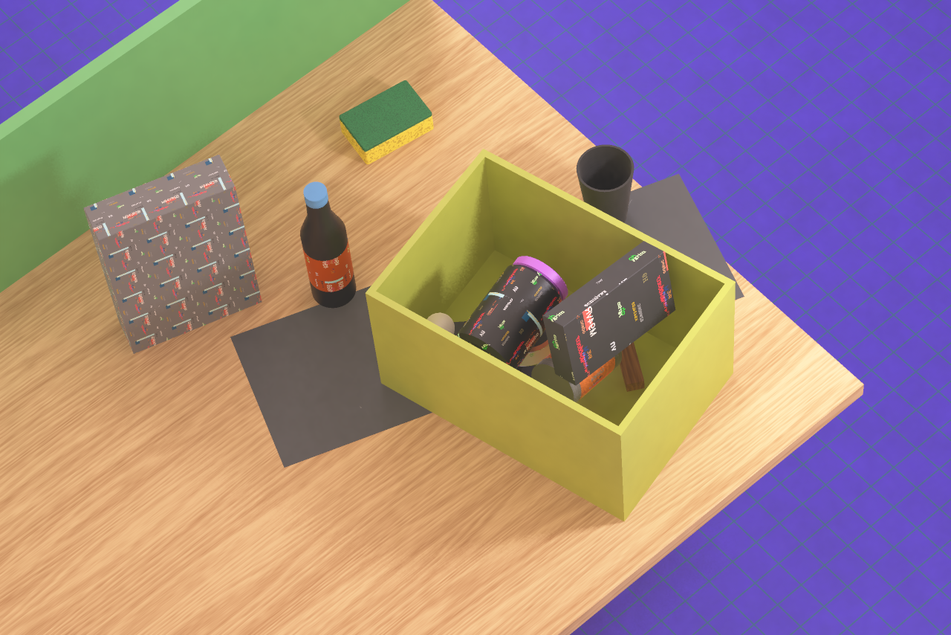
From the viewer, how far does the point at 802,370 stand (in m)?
3.784

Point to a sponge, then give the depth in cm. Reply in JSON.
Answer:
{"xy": [386, 122], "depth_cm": 399.1}

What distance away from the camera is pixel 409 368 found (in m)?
3.723

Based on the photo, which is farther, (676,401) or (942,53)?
(942,53)

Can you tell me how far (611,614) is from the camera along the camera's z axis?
4.299 meters

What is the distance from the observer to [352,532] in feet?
12.135

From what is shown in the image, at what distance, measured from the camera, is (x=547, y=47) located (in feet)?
15.956

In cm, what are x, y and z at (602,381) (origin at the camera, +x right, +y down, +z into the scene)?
(16.6, 8.4, 379.0)

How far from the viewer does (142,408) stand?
381.6 centimetres

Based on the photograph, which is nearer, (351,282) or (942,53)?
(351,282)

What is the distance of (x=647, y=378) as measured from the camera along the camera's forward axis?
3.789 metres

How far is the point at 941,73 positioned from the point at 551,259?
120.7 cm

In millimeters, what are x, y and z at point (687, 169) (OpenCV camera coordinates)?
(344, -239, 4714)

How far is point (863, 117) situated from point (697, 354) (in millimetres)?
1250

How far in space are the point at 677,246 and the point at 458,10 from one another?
3.749 ft

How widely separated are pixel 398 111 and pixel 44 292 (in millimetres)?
543

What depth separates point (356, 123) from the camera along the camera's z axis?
3.993 meters

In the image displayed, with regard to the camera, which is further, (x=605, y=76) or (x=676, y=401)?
(x=605, y=76)
